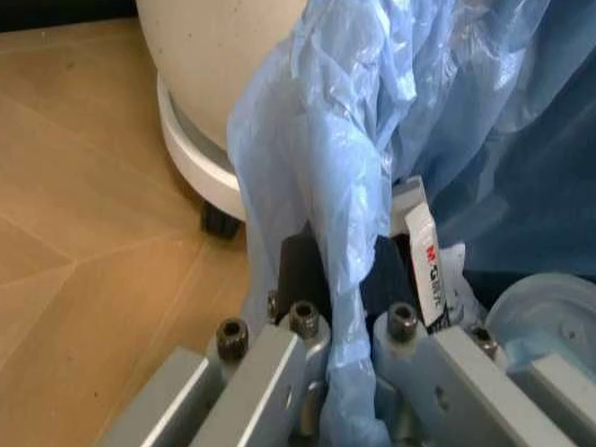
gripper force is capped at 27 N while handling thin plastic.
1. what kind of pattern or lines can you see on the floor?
the tan floor has thin, pale lines running across it at angles, like the seams between tiles or boards.
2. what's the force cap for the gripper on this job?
27 N
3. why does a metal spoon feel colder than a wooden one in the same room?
metal conducts heat away from your hand faster than wood does, so it feels colder even at the same temperature.
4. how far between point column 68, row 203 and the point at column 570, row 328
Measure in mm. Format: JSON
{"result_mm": 601}
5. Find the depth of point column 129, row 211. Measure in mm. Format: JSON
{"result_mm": 535}
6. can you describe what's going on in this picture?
a metal gripper is reaching in from the bottom, with a bunched-up strip of thin blue plastic between its jaws. more of the blue plastic hangs to the right, near a small white packet and a cloudy round plastic item. on the left there's a tan floor and a rounded off-white object on a base with a dark foot or wheel.
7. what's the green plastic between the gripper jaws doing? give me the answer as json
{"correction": "the plastic is light blue, not green", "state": "bunched up into a narrow strip between the jaws"}
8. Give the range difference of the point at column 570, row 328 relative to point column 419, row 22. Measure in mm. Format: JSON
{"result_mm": 68}
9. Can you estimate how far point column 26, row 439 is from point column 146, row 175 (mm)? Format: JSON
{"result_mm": 302}
